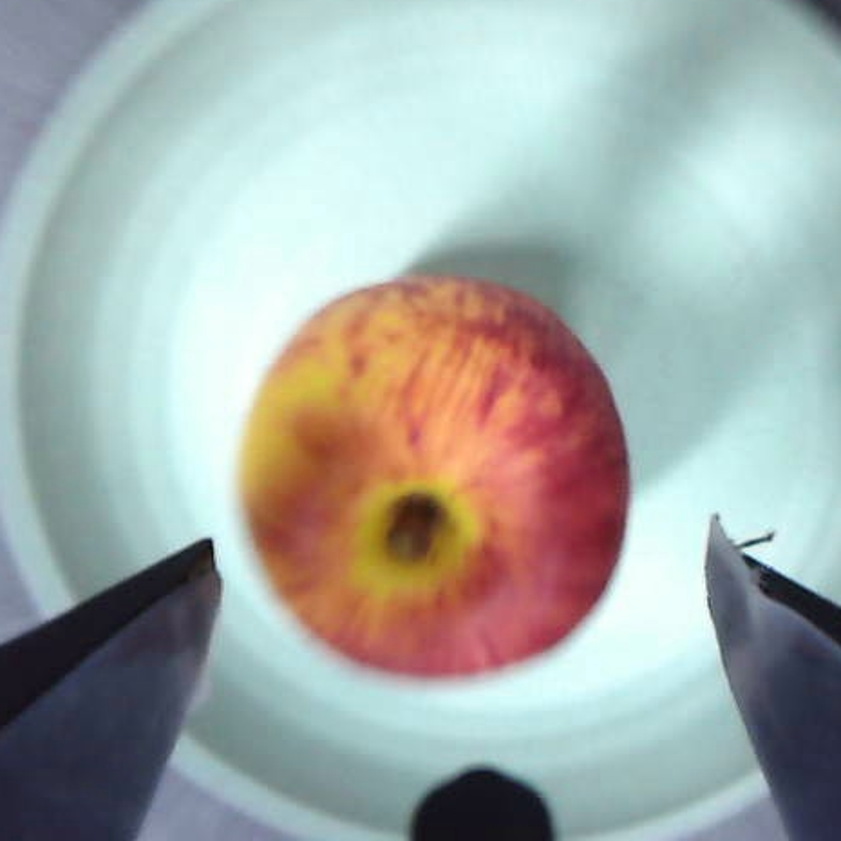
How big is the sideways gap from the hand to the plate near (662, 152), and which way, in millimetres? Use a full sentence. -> In the left-right direction, the plate near (662, 152) is displaced from the claw by 40 mm to the right.
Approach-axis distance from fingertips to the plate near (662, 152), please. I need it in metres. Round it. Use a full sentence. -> Moving straight along its axis, the tool tip reaches the level of the plate near (662, 152) after 0.06 m.
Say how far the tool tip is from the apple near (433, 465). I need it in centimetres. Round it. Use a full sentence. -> Measured from the fingertips, the apple near (433, 465) is 2 cm away.
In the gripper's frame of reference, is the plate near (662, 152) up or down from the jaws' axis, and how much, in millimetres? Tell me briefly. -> It's 60 mm up in the gripper's frame.
